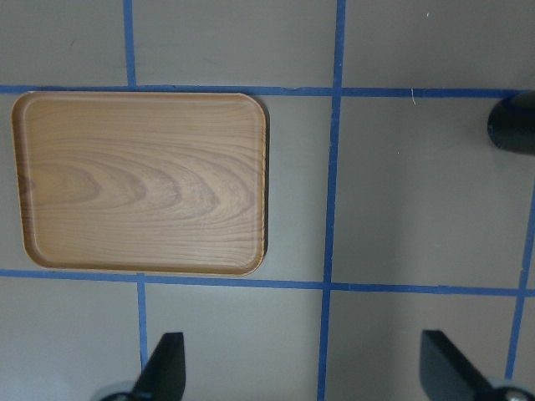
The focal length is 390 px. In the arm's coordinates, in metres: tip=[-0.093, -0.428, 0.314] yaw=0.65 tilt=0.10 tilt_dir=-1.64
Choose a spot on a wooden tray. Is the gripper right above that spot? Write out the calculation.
Wooden tray: pixel (138, 181)
Going straight down, the gripper lands at: (296, 202)
Gap right in the picture ≈ -0.197 m
Gap up in the picture ≈ 0.025 m
Picture right, in the arm's axes = (cos(yaw), sin(yaw)) = (cos(0.65), sin(0.65)) = (0.796, 0.605)
Picture up, in the arm's axes = (-sin(yaw), cos(yaw)) = (-0.605, 0.796)
Move = gap right × picture right + gap up × picture up = -0.197 × (0.796, 0.605) + 0.025 × (-0.605, 0.796) = (-0.172, -0.099) m
New position = tip + move = (-0.093, -0.428) + (-0.172, -0.099) = (-0.265, -0.527) m
Distance to move = √((-0.172)² + (-0.099)²) = 0.198 m
Lined up (within 0.02 m)? 0.198 ≥ 0.02, so no
